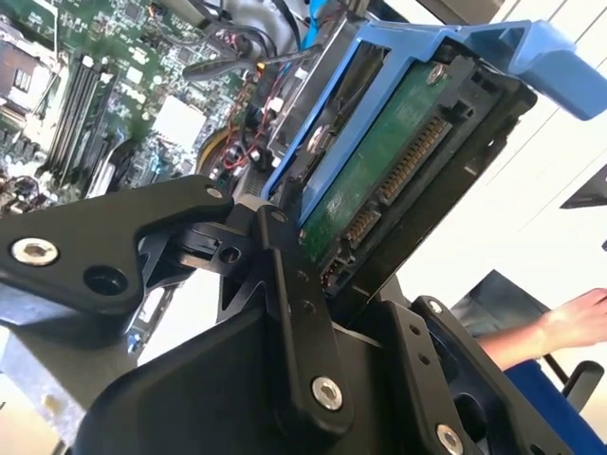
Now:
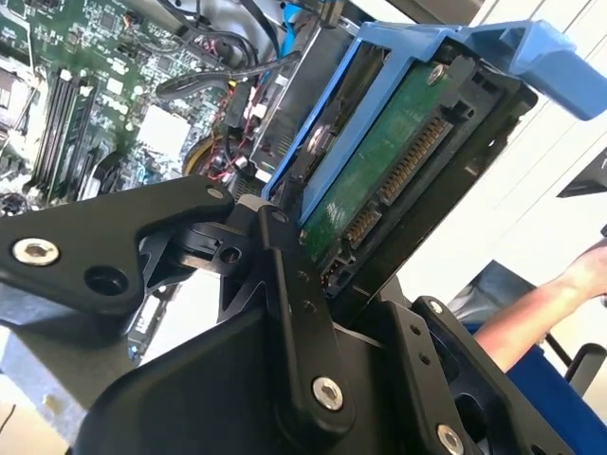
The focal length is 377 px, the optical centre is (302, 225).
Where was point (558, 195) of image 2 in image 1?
[561, 206]
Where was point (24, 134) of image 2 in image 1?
[41, 118]
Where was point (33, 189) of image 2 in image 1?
[46, 173]
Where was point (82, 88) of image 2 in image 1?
[102, 75]
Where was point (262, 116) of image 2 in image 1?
[278, 109]
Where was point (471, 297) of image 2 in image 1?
[470, 309]
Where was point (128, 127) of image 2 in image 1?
[144, 116]
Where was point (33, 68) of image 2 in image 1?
[57, 54]
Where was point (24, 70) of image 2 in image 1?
[47, 55]
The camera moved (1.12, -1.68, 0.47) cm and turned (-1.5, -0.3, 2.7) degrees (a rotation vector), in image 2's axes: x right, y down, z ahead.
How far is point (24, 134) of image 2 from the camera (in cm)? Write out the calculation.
Same point in image 1: (41, 118)
Lens distortion: small
Without the rotation = (41, 118) rotated by (1.5, 0.3, -2.7) degrees = (37, 120)
Parallax in y = 120 - 134 = -14 px
Pixels from centre = 120 - 225 = -105 px
Depth = (focal length * move down - pixels from centre * move ahead) / parallax = (377 * (-1.68) - (-105) * 0.47) / (-14) = (-633.36 - (-49.35)) / (-14) = -584.01 / (-14) = 41.7 cm
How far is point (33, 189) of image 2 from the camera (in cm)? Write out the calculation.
Same point in image 1: (46, 173)
Lens distortion: small
Without the rotation = (46, 173) rotated by (1.5, 0.3, -2.7) degrees = (46, 175)
Parallax in y = 175 - 189 = -14 px
Pixels from centre = 175 - 225 = -50 px
Depth = (focal length * move down - pixels from centre * move ahead) / parallax = (377 * (-1.68) - (-50) * 0.47) / (-14) = (-633.36 - (-23.5)) / (-14) = -609.86 / (-14) = 43.6 cm
